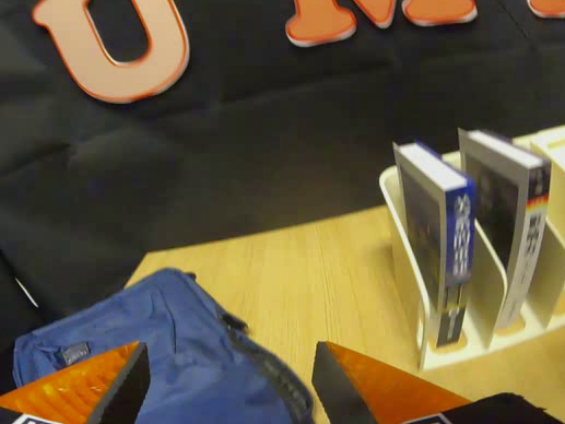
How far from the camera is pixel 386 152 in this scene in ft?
2.115

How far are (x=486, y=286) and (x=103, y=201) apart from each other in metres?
0.740

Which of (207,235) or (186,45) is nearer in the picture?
(186,45)

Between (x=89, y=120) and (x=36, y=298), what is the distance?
53.4 cm

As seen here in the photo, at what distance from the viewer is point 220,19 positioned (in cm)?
48.5

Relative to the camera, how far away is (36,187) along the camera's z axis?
629 millimetres

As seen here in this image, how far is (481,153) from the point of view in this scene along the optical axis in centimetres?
36.0

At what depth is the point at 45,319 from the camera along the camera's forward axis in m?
0.711

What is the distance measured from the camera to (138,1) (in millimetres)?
454

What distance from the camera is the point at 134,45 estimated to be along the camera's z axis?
1.684ft

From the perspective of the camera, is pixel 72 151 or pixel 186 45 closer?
pixel 186 45

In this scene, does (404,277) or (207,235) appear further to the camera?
(207,235)

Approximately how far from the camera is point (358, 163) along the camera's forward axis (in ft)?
2.176

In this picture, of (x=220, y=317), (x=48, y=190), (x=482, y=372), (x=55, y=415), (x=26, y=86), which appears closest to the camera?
(x=55, y=415)

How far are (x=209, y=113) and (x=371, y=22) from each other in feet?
1.123

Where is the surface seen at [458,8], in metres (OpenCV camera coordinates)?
(0.327, -0.383, 0.453)

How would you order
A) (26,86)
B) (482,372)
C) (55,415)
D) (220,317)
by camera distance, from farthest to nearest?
(26,86)
(220,317)
(482,372)
(55,415)

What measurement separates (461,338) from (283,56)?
0.543 metres

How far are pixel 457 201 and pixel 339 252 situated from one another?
1.254 feet

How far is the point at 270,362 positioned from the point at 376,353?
13.8 cm

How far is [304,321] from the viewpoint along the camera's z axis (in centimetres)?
50.3

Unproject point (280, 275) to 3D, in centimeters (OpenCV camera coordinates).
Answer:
(-0.2, 13.1, 62.2)

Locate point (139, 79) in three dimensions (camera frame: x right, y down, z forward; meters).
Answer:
(-0.255, -0.274, 0.553)
